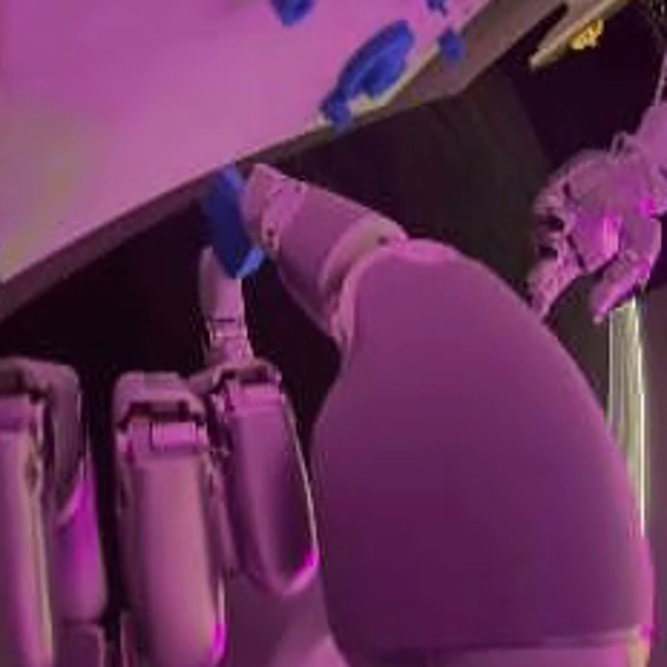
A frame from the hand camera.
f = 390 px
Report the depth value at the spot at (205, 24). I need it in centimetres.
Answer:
10.3
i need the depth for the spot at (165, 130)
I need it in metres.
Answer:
0.155
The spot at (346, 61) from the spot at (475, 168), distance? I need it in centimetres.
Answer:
133.2
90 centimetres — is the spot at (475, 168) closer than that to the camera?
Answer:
nope
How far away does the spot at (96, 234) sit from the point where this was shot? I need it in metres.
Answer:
0.196
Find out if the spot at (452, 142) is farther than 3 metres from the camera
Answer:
nope
